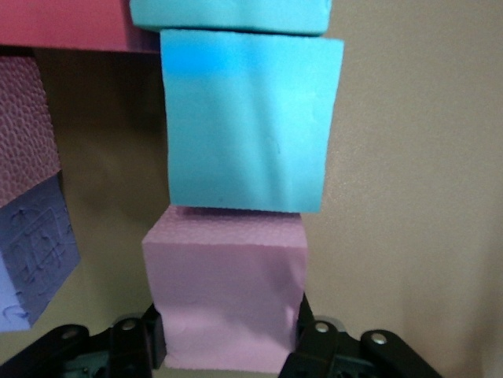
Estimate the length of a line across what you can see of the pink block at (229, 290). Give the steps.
True span ~ 5.8 cm
Edges: (149, 285), (302, 296)
Span in the image = sqrt((302 - 149)**2 + (296 - 285)**2) = 153 px
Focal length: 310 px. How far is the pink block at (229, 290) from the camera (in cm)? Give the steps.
Depth = focal length * true span / span in the image = 310 * 5.8 / 153 = 11.8 cm
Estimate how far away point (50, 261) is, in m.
0.164
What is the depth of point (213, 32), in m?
0.094
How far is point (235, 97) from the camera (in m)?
0.101
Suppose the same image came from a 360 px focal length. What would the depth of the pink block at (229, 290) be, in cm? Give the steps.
Depth = focal length * true span / span in the image = 360 * 5.8 / 153 = 13.6 cm
